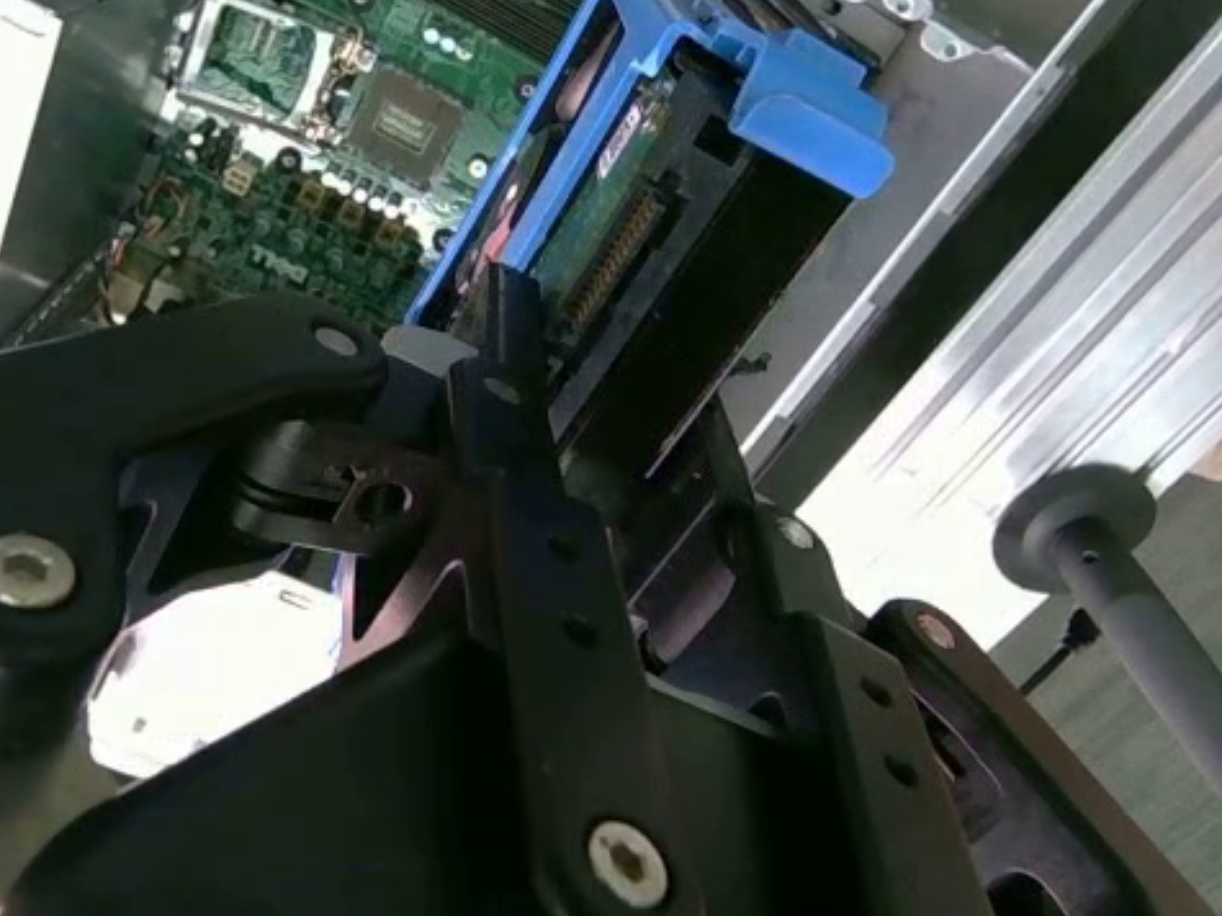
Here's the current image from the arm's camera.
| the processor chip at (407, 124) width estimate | 4 cm |
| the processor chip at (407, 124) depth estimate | 42 cm |
